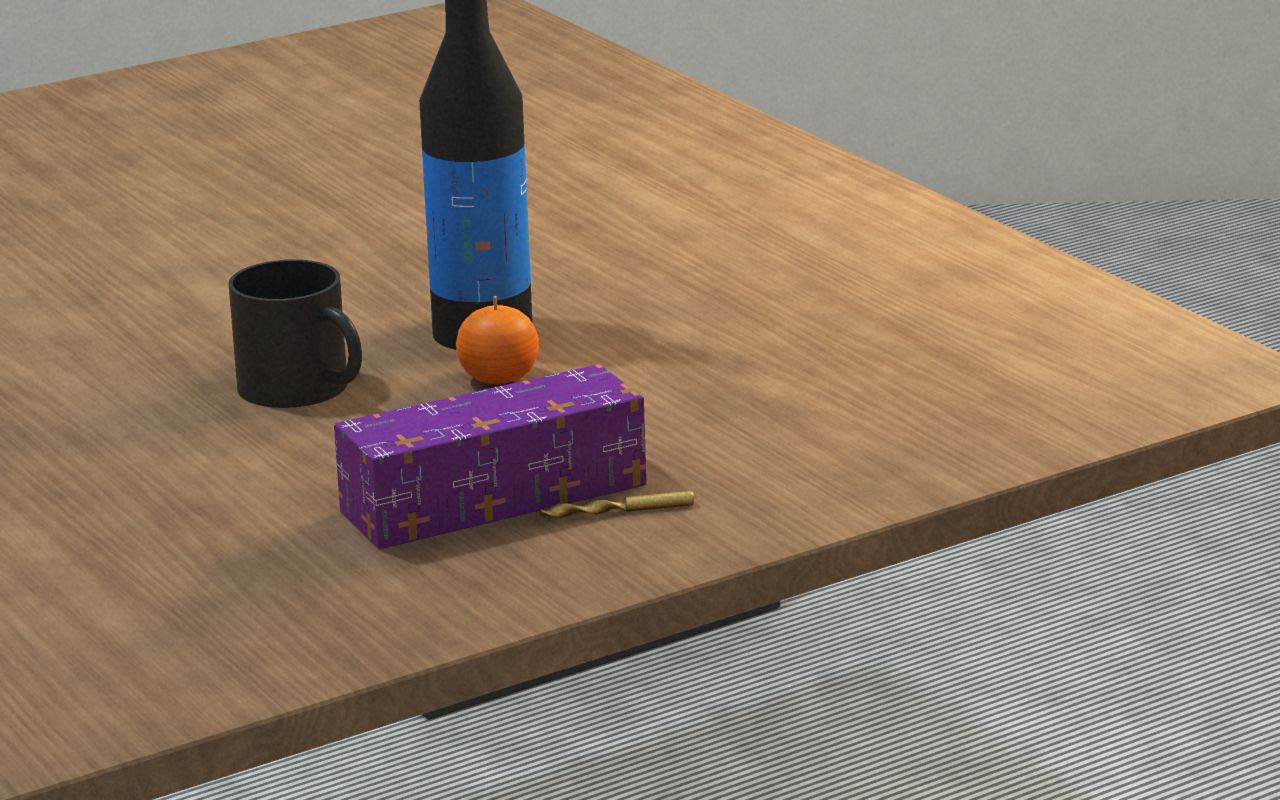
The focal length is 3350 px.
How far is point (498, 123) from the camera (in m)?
2.433
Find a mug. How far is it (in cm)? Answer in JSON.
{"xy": [291, 334], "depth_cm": 239.1}
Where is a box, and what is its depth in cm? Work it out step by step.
Location: (490, 455)
Opposite edges: (339, 490), (644, 421)
Size in pixels = sqrt((644 - 339)**2 + (490 - 421)**2) = 313 px
Actual size ~ 20.9 cm
Distance from the camera = focal length * actual size / size in pixels = 3350 * 20.9 / 313 = 223.7 cm
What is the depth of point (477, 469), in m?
2.209
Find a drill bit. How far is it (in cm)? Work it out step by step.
Location: (622, 504)
Opposite edges: (540, 512), (693, 497)
Size in pixels = sqrt((693 - 540)**2 + (512 - 497)**2) = 154 px
Actual size ~ 10.3 cm
Distance from the camera = focal length * actual size / size in pixels = 3350 * 10.3 / 154 = 224.1 cm
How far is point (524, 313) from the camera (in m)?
2.507
